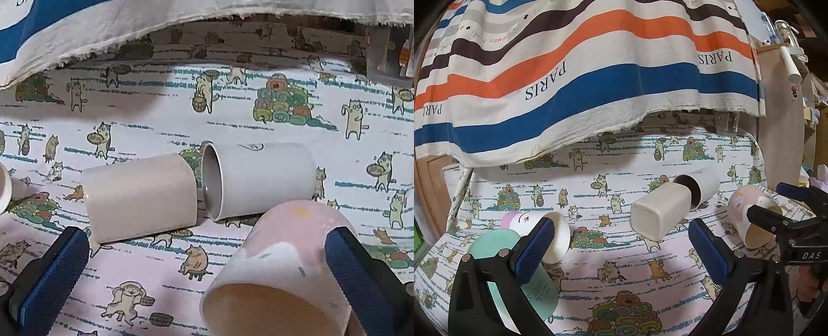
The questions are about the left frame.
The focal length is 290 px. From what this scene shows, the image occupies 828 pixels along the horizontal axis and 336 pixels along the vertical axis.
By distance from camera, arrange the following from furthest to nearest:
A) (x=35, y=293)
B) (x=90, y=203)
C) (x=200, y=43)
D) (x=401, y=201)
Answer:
1. (x=200, y=43)
2. (x=401, y=201)
3. (x=90, y=203)
4. (x=35, y=293)

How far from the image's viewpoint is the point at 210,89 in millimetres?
349

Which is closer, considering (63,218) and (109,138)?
(63,218)

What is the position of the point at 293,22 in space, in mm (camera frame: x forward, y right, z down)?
(436, 154, -254)

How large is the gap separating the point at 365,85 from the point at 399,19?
0.336 ft

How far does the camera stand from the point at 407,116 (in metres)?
0.31

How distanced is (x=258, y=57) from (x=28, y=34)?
0.32m

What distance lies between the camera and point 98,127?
15.34 inches

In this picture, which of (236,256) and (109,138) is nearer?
(236,256)

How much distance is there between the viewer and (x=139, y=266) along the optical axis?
234 mm

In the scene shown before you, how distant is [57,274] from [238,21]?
1.583 ft

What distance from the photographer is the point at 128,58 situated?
42.5 centimetres

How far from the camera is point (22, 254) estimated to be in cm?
22.4

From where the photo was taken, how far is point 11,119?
1.335ft

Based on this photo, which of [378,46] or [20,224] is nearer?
[20,224]

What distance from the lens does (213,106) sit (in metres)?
0.35

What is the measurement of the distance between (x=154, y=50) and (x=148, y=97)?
5.12 inches

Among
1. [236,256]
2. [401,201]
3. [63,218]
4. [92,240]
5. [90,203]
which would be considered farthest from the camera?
[401,201]

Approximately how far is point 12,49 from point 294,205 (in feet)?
1.35

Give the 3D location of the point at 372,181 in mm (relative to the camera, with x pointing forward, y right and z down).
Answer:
(328, 218, 20)

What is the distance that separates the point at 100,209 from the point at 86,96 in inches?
8.66

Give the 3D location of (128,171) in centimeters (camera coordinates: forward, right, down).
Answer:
(25.6, -7.2, 0.4)

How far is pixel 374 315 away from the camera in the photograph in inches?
2.63
